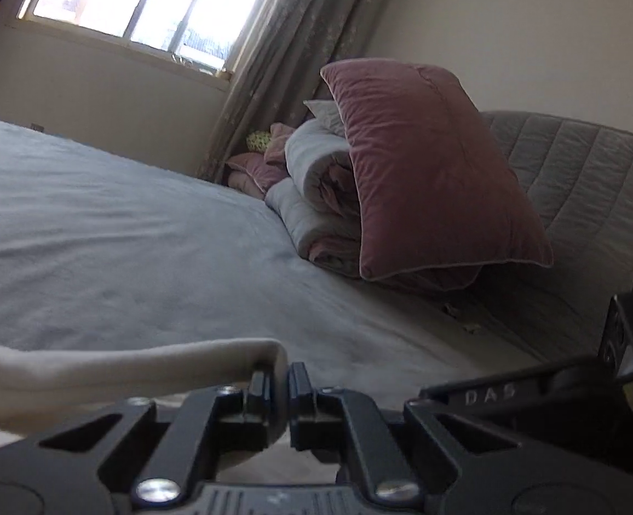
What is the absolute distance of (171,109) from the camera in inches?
82.25

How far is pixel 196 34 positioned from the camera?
6.997 feet

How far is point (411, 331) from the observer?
662 millimetres

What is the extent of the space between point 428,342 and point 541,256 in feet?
1.052

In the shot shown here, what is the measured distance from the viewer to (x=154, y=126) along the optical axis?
6.806 ft

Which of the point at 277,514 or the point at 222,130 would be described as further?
the point at 222,130

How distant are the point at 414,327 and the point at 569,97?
991 millimetres

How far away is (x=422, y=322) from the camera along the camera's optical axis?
746 millimetres

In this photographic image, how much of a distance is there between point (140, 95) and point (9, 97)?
2.587 feet

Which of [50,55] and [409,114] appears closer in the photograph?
[409,114]

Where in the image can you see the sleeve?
(116, 371)

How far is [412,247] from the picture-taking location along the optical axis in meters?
0.734

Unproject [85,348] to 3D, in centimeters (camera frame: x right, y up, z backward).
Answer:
(-17.2, -6.8, -26.6)

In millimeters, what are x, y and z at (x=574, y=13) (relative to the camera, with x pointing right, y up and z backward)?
(947, 872, -1053)

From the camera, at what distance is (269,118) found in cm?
217.0

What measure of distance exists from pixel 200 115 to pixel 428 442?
7.697ft

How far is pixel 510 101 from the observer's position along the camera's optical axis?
1.297 m

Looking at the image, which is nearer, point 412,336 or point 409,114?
point 412,336
